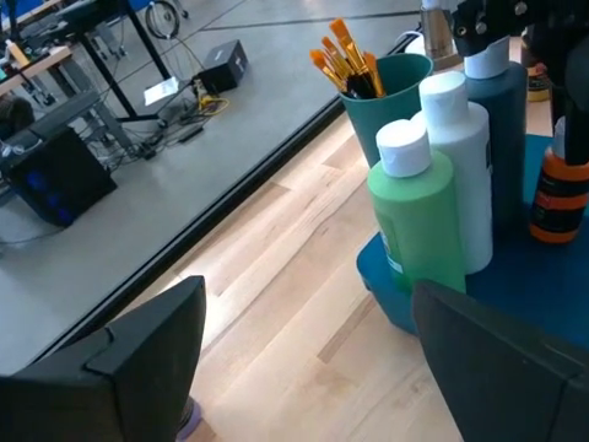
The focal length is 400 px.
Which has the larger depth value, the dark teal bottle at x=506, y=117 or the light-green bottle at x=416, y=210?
The dark teal bottle
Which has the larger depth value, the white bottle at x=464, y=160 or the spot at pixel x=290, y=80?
The spot at pixel x=290, y=80
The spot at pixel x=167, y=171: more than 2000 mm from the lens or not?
Yes
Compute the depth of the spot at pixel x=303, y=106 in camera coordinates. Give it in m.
~2.552 m
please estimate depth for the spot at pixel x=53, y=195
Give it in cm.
~237.8 cm
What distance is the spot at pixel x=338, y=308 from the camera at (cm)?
~35.1 cm
